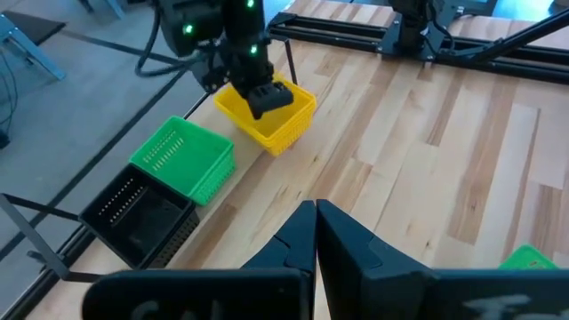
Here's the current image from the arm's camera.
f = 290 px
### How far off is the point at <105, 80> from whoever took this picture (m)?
2.451m

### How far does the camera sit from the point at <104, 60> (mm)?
2639mm

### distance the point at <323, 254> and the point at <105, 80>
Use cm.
293.4cm

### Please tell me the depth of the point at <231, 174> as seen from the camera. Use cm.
50.5cm

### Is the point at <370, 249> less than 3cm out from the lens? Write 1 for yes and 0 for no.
0

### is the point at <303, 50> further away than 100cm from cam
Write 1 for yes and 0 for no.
0

